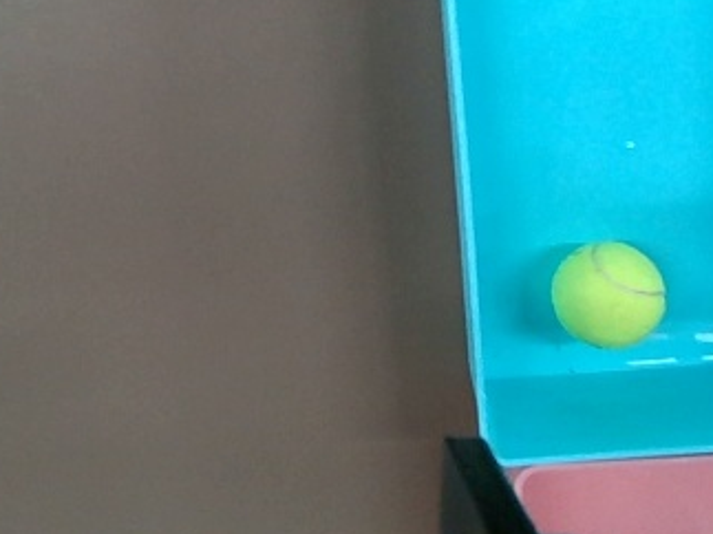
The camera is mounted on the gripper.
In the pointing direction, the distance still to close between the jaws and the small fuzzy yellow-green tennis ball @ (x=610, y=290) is 34.8 centimeters.
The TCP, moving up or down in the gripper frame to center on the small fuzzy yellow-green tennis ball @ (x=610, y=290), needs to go 7.0 centimeters down.
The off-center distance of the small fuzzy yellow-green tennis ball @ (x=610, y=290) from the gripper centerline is 23.1 centimeters to the right.
